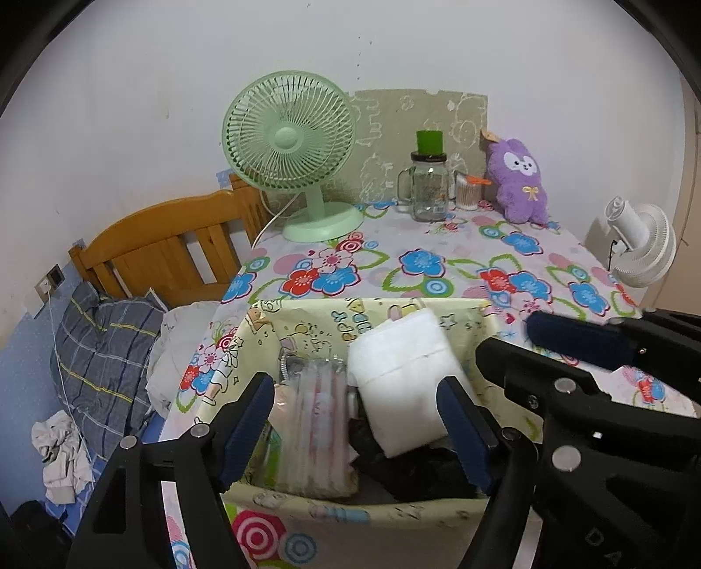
Can you tell how far pixel <462, 226> is from the camera, in centimeters? A rough figure will do.
Answer:
Approximately 49 cm.
Q: distance between pixel <519, 441> and pixel <403, 311>, in centimeters? A rough figure will do.
Answer:
Approximately 14 cm.
Is pixel <403, 311> or is pixel <136, 255> the farther one from the camera?
Answer:
Pixel <136, 255>.
Checking: how far is pixel <342, 531> from my camera right now, in centimeters? A rough figure will do.
Answer:
Approximately 15 cm.
which of pixel <423, 450> and pixel <143, 352> does the camera see from farther away
Answer:
Pixel <143, 352>.
